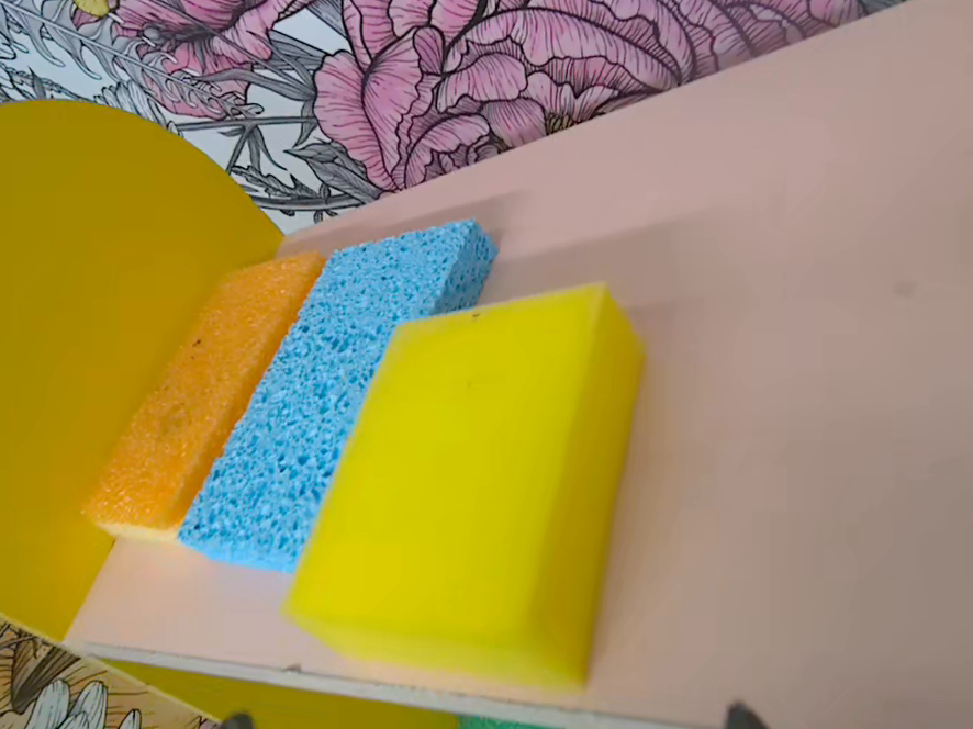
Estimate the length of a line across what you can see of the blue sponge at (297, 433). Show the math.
Physical span ≈ 12.4 cm
Endpoints: (214, 558), (438, 227)
Apparent span = √((438 − 214)² + (558 − 227)²) = 400 px
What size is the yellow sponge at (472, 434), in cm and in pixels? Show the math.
Physical span ≈ 8.3 cm
Endpoints: (431, 666), (496, 305)
Apparent span = √((496 − 431)² + (666 − 305)²) = 367 px
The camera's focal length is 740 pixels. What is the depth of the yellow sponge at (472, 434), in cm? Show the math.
Depth = focal length × physical span / apparent span = 740 × 8.3 / 367 = 16.7 cm
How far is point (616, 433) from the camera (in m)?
0.176
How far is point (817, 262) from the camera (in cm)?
18.2
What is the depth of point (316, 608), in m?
0.171
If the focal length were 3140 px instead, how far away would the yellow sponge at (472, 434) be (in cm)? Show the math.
Depth = focal length × physical span / apparent span = 3140 × 8.3 / 367 = 71.0 cm
